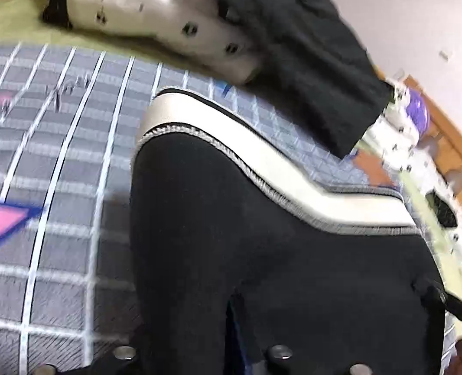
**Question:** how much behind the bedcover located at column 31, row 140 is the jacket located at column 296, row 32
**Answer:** 207 mm

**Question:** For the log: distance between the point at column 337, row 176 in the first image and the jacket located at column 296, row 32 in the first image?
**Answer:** 271 mm

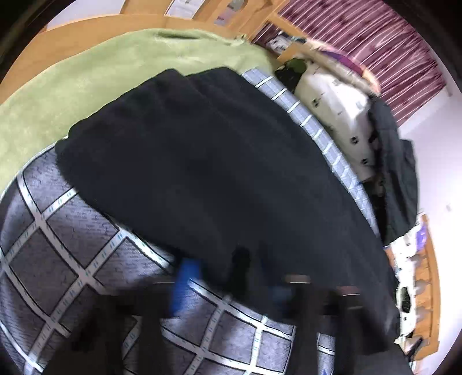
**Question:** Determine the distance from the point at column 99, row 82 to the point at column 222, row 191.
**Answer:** 176 mm

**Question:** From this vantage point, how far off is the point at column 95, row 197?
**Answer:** 84 mm

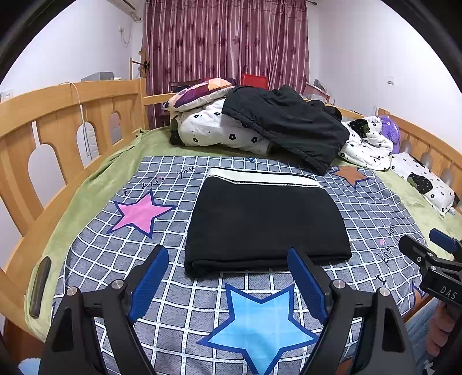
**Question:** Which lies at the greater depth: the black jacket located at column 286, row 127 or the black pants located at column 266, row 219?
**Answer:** the black jacket

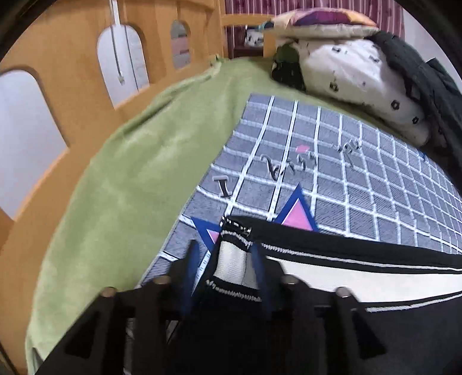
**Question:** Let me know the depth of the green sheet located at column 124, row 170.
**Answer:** 220 mm

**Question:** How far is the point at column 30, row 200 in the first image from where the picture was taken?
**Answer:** 165 mm

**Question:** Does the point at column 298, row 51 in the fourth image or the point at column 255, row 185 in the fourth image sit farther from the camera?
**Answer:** the point at column 298, row 51 in the fourth image

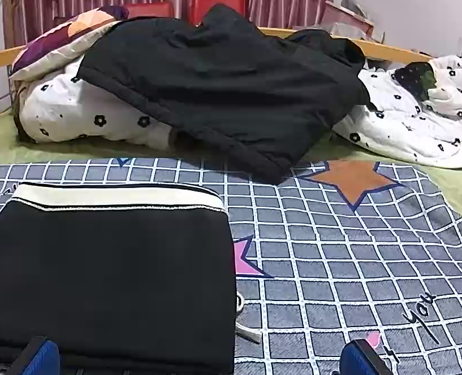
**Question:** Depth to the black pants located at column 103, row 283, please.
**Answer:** 313 mm

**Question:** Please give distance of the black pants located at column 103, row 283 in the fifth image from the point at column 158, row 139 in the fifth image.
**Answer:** 455 mm

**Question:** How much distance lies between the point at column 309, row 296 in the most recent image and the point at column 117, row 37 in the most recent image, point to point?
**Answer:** 639 mm

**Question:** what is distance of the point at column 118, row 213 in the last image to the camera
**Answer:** 410 mm

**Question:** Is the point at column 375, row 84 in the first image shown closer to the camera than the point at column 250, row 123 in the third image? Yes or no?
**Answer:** yes

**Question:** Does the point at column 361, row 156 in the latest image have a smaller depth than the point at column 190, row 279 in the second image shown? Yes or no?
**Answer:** no

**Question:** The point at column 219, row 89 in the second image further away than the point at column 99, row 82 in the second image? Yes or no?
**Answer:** yes

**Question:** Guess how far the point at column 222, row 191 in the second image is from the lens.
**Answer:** 140 mm

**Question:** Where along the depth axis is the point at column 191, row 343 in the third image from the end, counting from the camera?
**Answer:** 177 mm

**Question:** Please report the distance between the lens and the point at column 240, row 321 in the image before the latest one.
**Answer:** 99 mm

